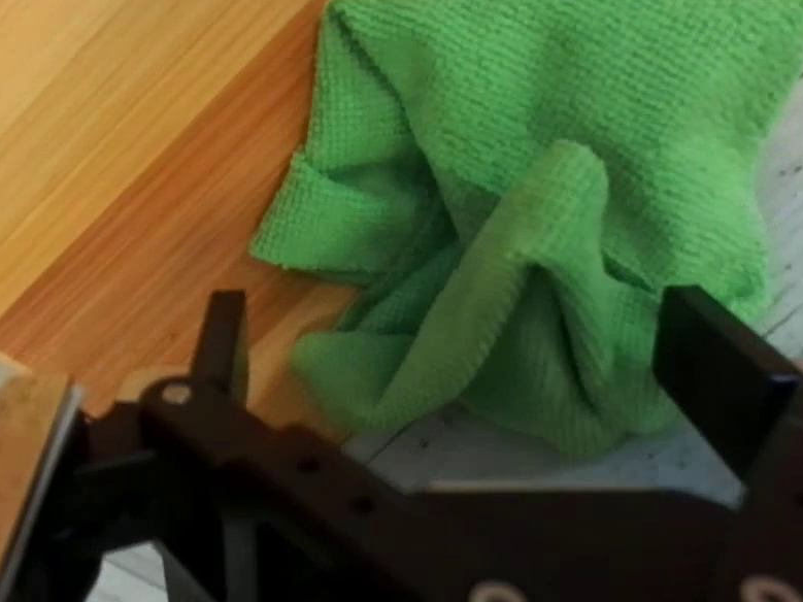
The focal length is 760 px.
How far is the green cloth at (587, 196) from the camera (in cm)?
17.0
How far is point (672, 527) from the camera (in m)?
0.09
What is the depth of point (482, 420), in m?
0.20
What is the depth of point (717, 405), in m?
0.13
